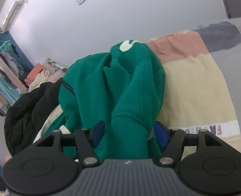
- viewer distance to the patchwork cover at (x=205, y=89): 9.5 in
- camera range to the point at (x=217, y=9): 35.5 in
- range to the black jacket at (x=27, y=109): 27.9 in
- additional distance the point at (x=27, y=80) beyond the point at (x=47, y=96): 37.6 in
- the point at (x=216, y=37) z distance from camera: 11.4 in
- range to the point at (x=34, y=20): 52.0 in
